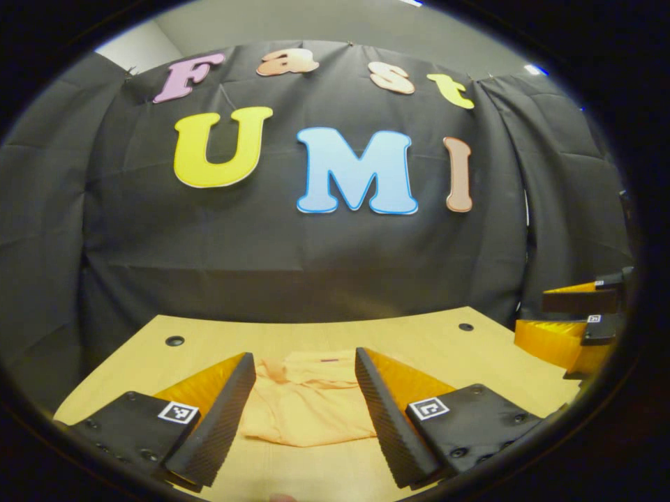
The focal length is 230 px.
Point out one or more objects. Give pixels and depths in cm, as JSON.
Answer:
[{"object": "worktop", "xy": [435, 345], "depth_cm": 51.1}, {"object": "folded shirt", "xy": [310, 408], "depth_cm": 29.0}]

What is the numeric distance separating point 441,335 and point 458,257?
0.348 m

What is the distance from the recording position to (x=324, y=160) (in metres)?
0.623

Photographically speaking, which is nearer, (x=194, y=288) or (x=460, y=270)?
(x=194, y=288)

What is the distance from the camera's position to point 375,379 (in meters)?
0.103

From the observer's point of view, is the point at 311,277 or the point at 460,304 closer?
the point at 311,277

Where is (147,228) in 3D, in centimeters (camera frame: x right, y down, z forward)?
(-61.7, -9.2, 54.8)

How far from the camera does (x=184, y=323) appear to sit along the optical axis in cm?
52.8

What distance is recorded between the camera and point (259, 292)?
0.634 m

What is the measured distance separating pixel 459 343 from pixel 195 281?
0.818 m

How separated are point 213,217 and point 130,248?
1.213 ft

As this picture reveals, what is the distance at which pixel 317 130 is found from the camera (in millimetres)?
607

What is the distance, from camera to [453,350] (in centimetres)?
47.6

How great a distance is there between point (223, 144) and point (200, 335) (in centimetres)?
67.3

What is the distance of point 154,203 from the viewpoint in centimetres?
54.5

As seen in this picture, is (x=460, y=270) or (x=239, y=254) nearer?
(x=239, y=254)

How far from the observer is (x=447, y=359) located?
17.29 inches

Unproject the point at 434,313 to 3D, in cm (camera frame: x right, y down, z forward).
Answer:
(36.2, 24.7, 71.4)
